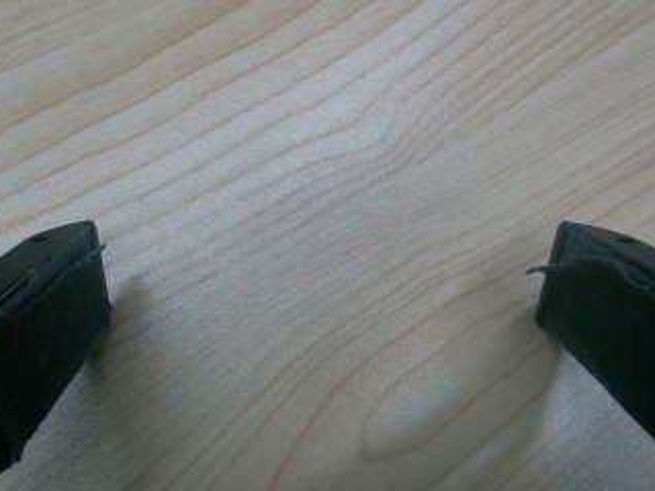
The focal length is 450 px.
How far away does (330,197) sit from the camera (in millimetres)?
108

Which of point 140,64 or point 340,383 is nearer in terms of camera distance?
point 340,383

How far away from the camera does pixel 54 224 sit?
9.9 cm

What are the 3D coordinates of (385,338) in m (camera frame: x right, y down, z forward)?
(0.012, 0.020, 0.096)

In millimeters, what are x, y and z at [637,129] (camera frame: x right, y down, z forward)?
(81, -31, 124)

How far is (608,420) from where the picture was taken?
0.309 feet

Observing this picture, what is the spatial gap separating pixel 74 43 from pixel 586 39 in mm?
147

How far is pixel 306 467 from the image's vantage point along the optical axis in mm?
85

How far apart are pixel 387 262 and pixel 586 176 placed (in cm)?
5.7

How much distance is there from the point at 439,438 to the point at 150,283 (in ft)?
0.23

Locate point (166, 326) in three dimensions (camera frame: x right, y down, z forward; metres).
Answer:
(-0.035, 0.017, 0.093)

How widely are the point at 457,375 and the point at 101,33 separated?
0.426 ft

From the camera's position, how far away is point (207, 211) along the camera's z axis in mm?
104

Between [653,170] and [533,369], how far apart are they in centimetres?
6.4

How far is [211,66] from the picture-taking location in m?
0.12

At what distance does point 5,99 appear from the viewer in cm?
11.1

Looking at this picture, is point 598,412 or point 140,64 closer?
point 598,412

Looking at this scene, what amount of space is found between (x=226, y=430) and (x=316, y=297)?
33 millimetres

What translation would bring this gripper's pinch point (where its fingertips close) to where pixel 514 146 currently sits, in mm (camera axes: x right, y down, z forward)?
(48, -28, 7)

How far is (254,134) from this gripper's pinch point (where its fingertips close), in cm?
3.6

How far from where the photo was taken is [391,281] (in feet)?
0.33

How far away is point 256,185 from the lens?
0.353 ft

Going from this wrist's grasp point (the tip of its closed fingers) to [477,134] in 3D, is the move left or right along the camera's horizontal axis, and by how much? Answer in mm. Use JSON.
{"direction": "right", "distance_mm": 39}

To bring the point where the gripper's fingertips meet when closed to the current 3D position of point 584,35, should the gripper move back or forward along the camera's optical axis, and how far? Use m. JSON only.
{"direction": "forward", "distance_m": 0.024}

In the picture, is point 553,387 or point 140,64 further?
point 140,64
